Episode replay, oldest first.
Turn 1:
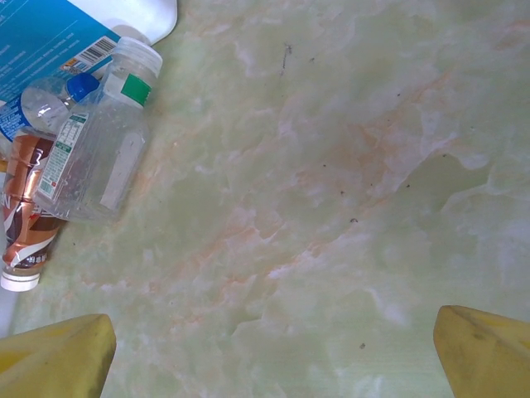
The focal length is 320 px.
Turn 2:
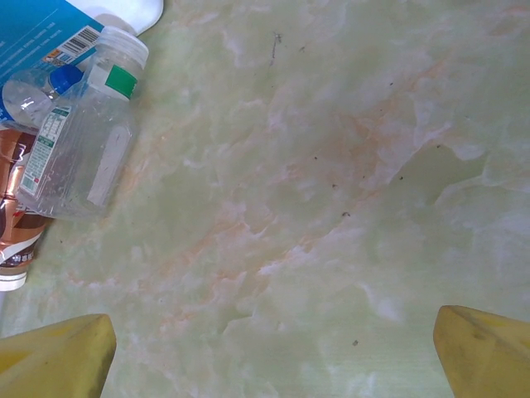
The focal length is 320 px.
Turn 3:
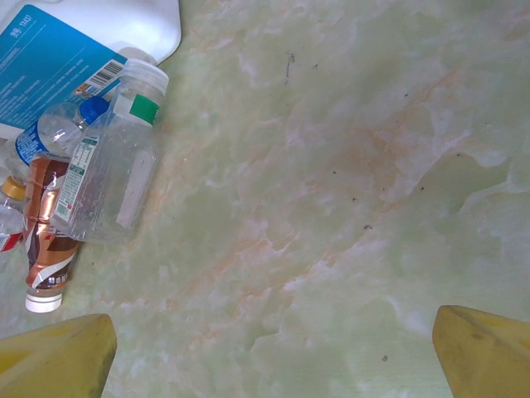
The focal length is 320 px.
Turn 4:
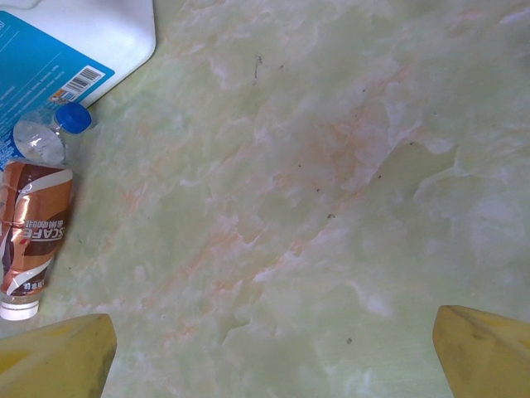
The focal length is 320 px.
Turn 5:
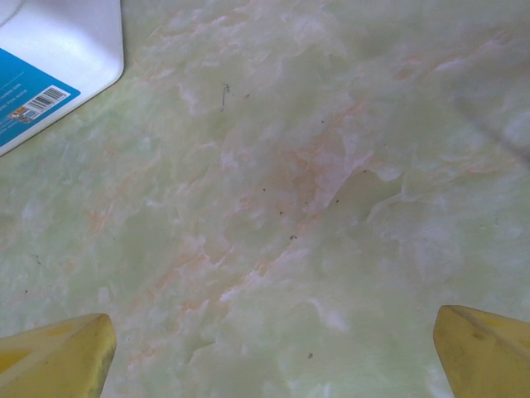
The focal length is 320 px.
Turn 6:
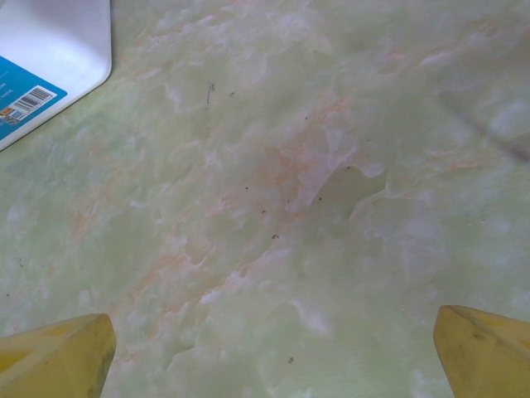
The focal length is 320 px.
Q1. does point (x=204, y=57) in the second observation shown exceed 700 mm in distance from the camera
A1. no

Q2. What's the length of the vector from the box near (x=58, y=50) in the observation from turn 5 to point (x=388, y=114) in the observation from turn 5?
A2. The distance is about 282 mm.

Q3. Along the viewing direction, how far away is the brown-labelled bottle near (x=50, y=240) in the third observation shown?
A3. The camera is 312 mm from the brown-labelled bottle near (x=50, y=240) in the third observation shown.

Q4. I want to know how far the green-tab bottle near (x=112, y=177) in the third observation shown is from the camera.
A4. It's roughly 274 mm from the lens.

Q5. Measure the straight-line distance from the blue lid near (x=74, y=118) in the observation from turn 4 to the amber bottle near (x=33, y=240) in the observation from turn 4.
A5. Roughly 130 mm in a straight line.

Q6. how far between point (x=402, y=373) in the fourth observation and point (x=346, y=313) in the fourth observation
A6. Roughly 39 mm in a straight line.

